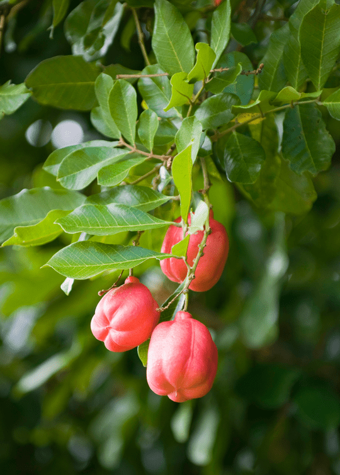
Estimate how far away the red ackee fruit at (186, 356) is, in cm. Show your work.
Opposite edges: (180, 310), (180, 402)
True span ≈ 8.4 cm
Span in the image = 402 - 310 = 92 px
Focal length ≈ 2040 px
Distance = focal length × true span / span in the image = 2040 × 8.4 / 92 = 186.3 cm
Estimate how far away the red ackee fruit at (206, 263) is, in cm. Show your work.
Opposite edges: (210, 210), (210, 288)
True span ≈ 7.4 cm
Span in the image = 288 - 210 = 78 px
Distance = focal length × true span / span in the image = 2040 × 7.4 / 78 = 193.5 cm
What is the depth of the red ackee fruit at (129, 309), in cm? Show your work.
Opposite edges: (96, 338), (147, 287)
True span ≈ 6.7 cm
Span in the image = √((147 - 96)² + (338 - 287)²) = 72 px
Distance = focal length × true span / span in the image = 2040 × 6.7 / 72 = 189.8 cm
